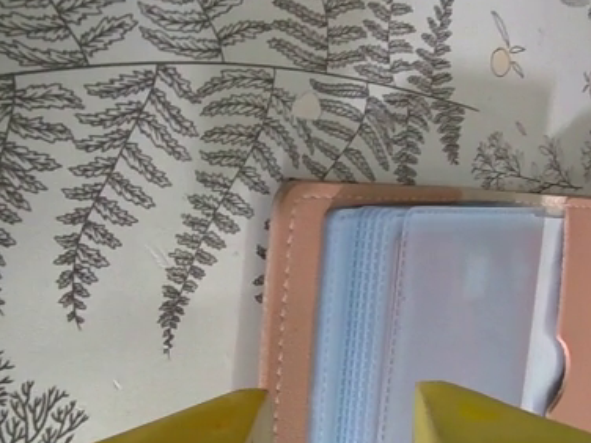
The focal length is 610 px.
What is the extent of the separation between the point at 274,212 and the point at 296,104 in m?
0.023

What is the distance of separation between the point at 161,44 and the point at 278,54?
0.025 metres

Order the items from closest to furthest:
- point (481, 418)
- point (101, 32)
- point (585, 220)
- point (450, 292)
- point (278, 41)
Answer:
point (481, 418) < point (101, 32) < point (278, 41) < point (450, 292) < point (585, 220)

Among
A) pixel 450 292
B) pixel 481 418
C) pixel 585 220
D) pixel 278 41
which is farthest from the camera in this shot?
pixel 585 220

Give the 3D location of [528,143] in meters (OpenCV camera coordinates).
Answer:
(0.069, -0.023, 0.177)

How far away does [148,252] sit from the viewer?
0.363ft

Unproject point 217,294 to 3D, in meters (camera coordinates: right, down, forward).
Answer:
(-0.015, 0.014, 0.120)

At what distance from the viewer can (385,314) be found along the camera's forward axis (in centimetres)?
12.9

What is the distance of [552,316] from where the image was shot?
175 millimetres

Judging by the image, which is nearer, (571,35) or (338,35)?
(338,35)

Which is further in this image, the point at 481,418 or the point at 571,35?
the point at 571,35

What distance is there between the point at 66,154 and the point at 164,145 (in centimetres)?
1.7

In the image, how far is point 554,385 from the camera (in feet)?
0.591

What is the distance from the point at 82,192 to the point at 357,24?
68mm

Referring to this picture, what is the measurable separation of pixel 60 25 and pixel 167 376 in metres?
0.064

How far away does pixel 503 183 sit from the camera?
0.563 feet

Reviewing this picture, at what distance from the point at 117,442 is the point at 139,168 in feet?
0.156

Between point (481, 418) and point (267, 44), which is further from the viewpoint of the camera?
point (267, 44)

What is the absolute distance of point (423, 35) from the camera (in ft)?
0.471

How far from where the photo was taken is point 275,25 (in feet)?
0.391

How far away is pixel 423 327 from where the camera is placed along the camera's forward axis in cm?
13.6

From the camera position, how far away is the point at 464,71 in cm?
15.5

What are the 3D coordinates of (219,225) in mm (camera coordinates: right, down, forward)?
(-14, 1, 118)
